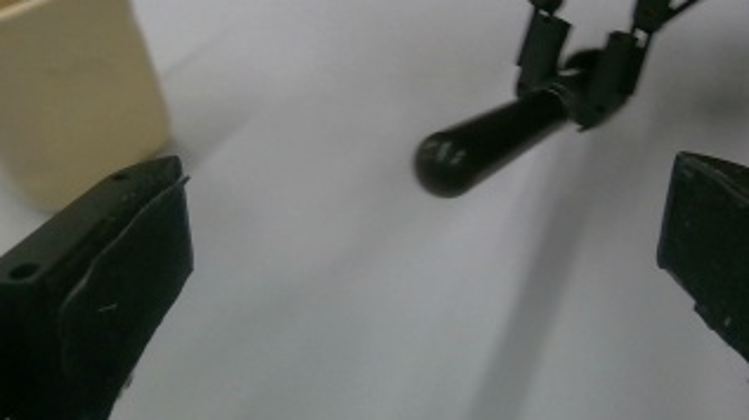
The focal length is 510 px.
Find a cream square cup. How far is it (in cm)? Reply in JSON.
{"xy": [29, 67], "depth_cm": 20.3}
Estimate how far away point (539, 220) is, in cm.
26.0
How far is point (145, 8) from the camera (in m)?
0.408
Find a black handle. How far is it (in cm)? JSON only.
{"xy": [466, 152], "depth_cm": 12.1}
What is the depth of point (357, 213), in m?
0.262
